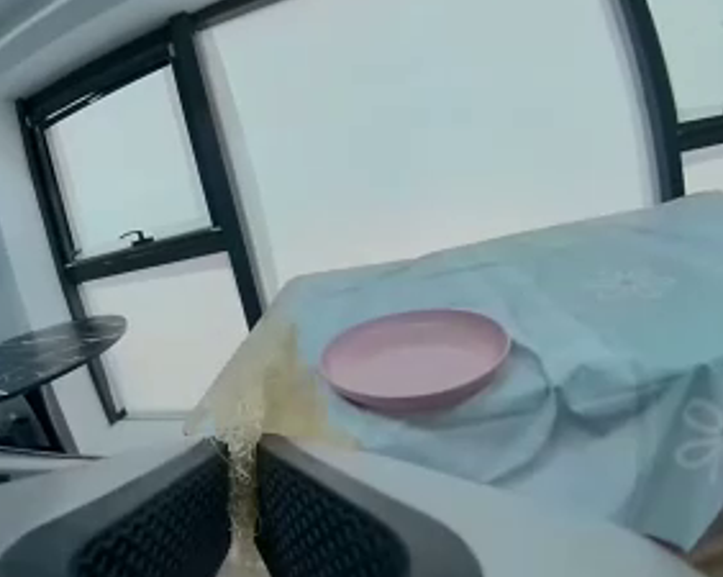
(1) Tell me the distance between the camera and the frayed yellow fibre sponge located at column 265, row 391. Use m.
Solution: 0.12 m
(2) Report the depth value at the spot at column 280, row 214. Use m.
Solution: 1.45 m
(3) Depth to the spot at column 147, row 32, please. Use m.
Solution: 1.16 m
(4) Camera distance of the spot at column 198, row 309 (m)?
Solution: 1.52 m
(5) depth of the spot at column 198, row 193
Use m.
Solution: 1.41 m
